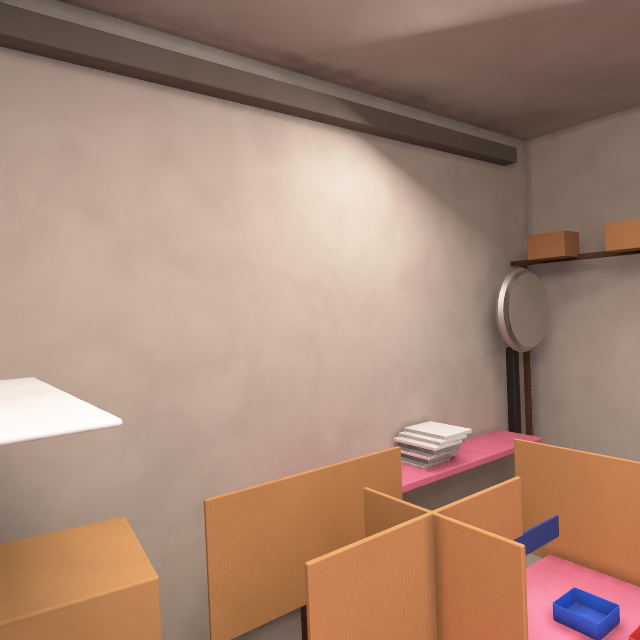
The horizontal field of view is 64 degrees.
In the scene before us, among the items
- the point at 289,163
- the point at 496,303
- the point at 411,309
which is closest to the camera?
the point at 289,163

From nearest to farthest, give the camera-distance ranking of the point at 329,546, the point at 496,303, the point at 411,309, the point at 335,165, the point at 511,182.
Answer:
the point at 329,546, the point at 335,165, the point at 411,309, the point at 496,303, the point at 511,182

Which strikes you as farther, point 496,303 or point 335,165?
point 496,303

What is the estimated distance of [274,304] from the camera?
9.122ft

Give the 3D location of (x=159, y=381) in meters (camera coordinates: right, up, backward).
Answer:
(-0.747, -0.286, -2.393)

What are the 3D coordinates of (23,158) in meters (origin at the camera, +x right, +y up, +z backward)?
(-1.192, 0.649, -2.067)

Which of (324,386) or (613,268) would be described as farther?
(613,268)

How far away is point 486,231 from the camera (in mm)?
3952

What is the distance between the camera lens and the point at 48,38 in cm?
202.7

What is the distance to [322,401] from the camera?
2972mm

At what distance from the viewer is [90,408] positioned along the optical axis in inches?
40.22

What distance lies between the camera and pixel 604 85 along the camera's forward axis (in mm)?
3236

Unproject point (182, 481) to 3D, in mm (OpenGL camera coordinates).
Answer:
(-657, -771, -2456)

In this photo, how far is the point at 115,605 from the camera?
129.7 cm

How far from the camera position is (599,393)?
3.900 metres

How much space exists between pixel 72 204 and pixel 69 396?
50.09 inches

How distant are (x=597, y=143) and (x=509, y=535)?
340.5cm

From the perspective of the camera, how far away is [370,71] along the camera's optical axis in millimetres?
2911

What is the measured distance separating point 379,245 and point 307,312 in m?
0.712

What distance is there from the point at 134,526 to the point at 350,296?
167.9cm

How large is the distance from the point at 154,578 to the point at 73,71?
2.018 metres

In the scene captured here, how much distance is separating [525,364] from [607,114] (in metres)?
1.937
